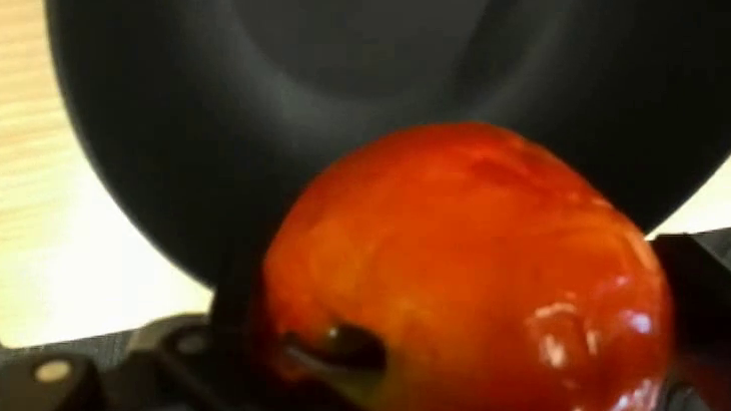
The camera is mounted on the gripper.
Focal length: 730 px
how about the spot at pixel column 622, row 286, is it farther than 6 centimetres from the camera yes
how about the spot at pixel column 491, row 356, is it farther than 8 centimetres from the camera yes
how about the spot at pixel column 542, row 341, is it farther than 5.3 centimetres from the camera yes
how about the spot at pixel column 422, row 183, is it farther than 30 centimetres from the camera no
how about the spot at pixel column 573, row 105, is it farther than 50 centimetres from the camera no
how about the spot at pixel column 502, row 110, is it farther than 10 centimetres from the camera yes
